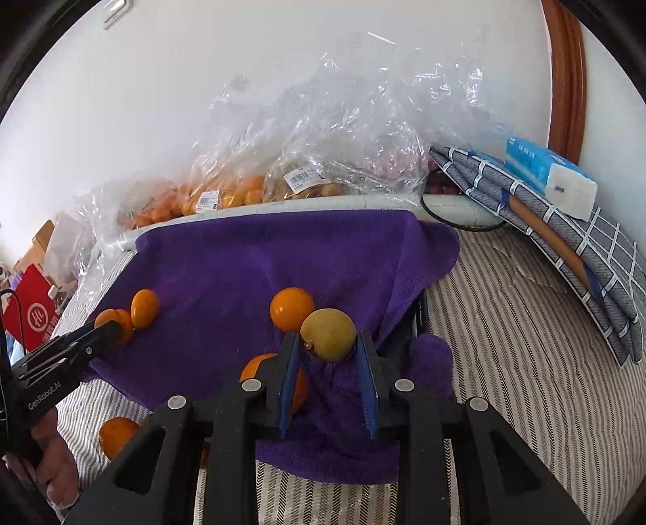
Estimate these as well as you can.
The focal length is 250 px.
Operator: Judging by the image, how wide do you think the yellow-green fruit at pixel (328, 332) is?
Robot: Something like 2.6 centimeters.
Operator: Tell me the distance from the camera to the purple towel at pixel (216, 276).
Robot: Roughly 24.1 centimeters from the viewpoint.
